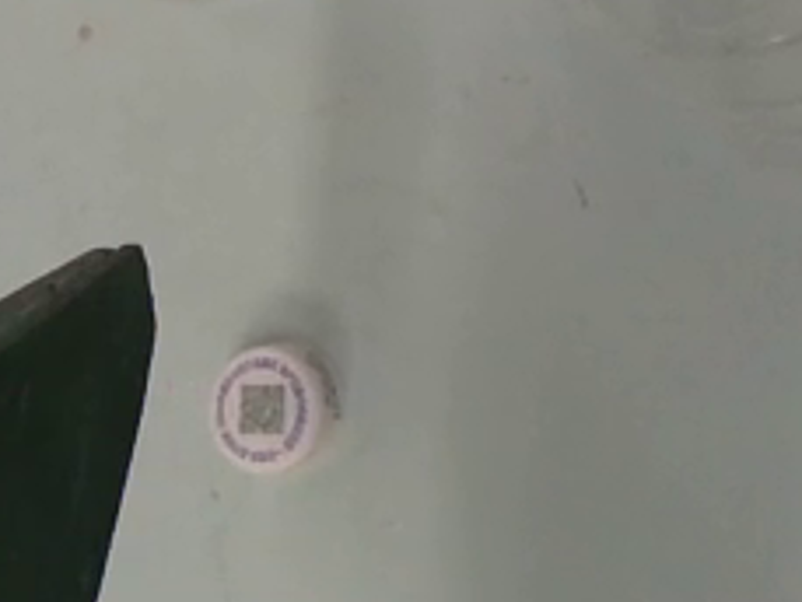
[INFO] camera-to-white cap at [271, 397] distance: 12 inches
